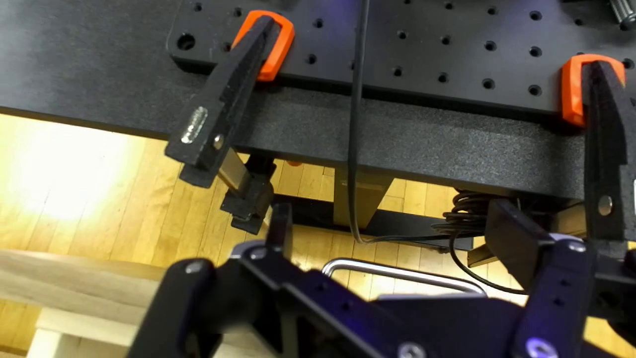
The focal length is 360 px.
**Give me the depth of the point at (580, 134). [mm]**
Roughly 209 millimetres from the viewpoint.

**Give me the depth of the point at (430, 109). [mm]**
Roughly 216 millimetres from the viewpoint.

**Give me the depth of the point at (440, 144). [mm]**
Roughly 209 millimetres from the viewpoint.

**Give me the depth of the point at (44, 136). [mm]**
Roughly 1084 millimetres from the viewpoint.

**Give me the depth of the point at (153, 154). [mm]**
Roughly 1058 millimetres from the viewpoint.

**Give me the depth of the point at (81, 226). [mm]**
Roughly 997 millimetres from the viewpoint.

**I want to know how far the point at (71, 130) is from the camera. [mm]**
1090 millimetres or so.

